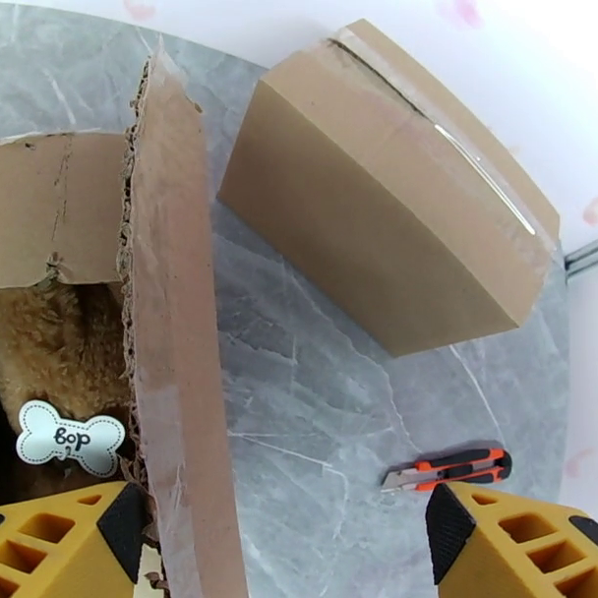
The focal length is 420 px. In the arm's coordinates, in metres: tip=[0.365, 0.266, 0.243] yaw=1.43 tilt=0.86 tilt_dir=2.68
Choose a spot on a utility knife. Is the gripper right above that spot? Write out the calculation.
Utility knife: pixel (449, 468)
Going straight down, the gripper lands at: (182, 454)
Offset right in the picture ≈ 0.256 m
Offset up in the picture ≈ -0.026 m
Picture right, in the arm's axes = (cos(yaw), sin(yaw)) = (cos(1.43), sin(1.43)) = (0.140, 0.990)
Picture up, in the arm's axes = (-sin(yaw), cos(yaw)) = (-0.990, 0.140)
Move = offset right * picture right + offset up * picture up = 0.256 * (0.140, 0.990) + (-0.026) * (-0.990, 0.140) = (0.062, 0.250) m
Target = tip + move = (0.365, 0.266) + (0.062, 0.250) = (0.427, 0.516) m
Distance to move = sqrt(0.062^2 + 0.250^2) = 0.258 m
Lined up (within 0.02 m)? 0.258 >= 0.02, so no
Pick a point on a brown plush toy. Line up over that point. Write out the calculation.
Brown plush toy: pixel (57, 344)
Going straight down, the gripper lands at: (182, 454)
Offset right in the picture ≈ -0.074 m
Offset up in the picture ≈ 0.050 m
Picture right, in the arm's axes = (cos(yaw), sin(yaw)) = (cos(1.43), sin(1.43)) = (0.140, 0.990)
Picture up, in the arm's axes = (-sin(yaw), cos(yaw)) = (-0.990, 0.140)
Move = offset right * picture right + offset up * picture up = -0.074 * (0.140, 0.990) + 0.050 * (-0.990, 0.140) = (-0.060, -0.066) m
Target = tip + move = (0.365, 0.266) + (-0.060, -0.066) = (0.305, 0.200) m
Distance to move = sqrt((-0.060)^2 + (-0.066)^2) = 0.089 m
Lined up to begin with (within 0.02 m)? 0.089 >= 0.02, so no
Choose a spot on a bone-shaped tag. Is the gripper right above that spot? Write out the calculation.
Bone-shaped tag: pixel (70, 434)
Going straight down, the gripper lands at: (182, 454)
Offset right in the picture ≈ -0.067 m
Offset up in the picture ≈ 0.013 m
Picture right, in the arm's axes = (cos(yaw), sin(yaw)) = (cos(1.43), sin(1.43)) = (0.140, 0.990)
Picture up, in the arm's axes = (-sin(yaw), cos(yaw)) = (-0.990, 0.140)
Move = offset right * picture right + offset up * picture up = -0.067 * (0.140, 0.990) + 0.013 * (-0.990, 0.140) = (-0.022, -0.065) m
Target = tip + move = (0.365, 0.266) + (-0.022, -0.065) = (0.343, 0.201) m
Distance to move = sqrt((-0.022)^2 + (-0.065)^2) = 0.069 m
Lined up (within 0.02 m)? 0.069 >= 0.02, so no
